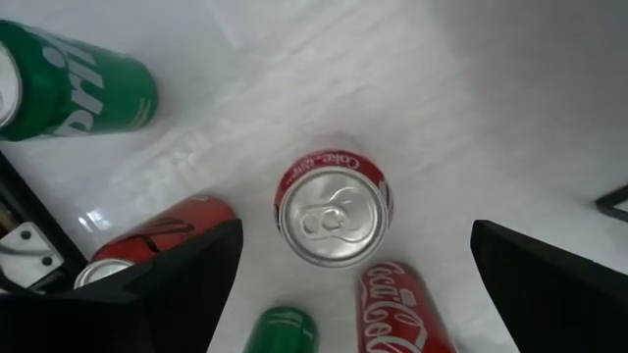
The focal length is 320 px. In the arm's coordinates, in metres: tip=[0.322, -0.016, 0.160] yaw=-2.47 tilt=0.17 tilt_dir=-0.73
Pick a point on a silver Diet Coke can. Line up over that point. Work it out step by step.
Silver Diet Coke can: at (332, 196)
Going straight down, the gripper lands at: (340, 200)
Offset right in the image ≈ -0.004 m
Offset up in the image ≈ 0.002 m
Image right, in the arm's axes = (cos(yaw), sin(yaw)) = (cos(-2.47), sin(-2.47)) = (-0.783, -0.622)
Image up, in the arm's axes = (-sin(yaw), cos(yaw)) = (0.622, -0.783)
Move = offset right * image right + offset up * image up = -0.004 * (-0.783, -0.622) + 0.002 * (0.622, -0.783) = (0.004, 0.001) m
New position = tip + move = (0.322, -0.016) + (0.004, 0.001) = (0.326, -0.015) m
Distance to move = sqrt(0.004^2 + 0.001^2) = 0.004 m
Already lined up (within 0.02 m)? 0.004 < 0.02, so yes
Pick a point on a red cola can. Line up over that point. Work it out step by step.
Red cola can: at (182, 224)
Going straight down, the gripper lands at: (340, 200)
Offset right in the image ≈ -0.105 m
Offset up in the image ≈ -0.029 m
Image right, in the arm's axes = (cos(yaw), sin(yaw)) = (cos(-2.47), sin(-2.47)) = (-0.783, -0.622)
Image up, in the arm's axes = (-sin(yaw), cos(yaw)) = (0.622, -0.783)
Move = offset right * image right + offset up * image up = -0.105 * (-0.783, -0.622) + (-0.029) * (0.622, -0.783) = (0.064, 0.088) m
New position = tip + move = (0.322, -0.016) + (0.064, 0.088) = (0.386, 0.072) m
Distance to move = sqrt(0.064^2 + 0.088^2) = 0.109 m
Already lined up (within 0.02 m)? 0.109 >= 0.02, so no
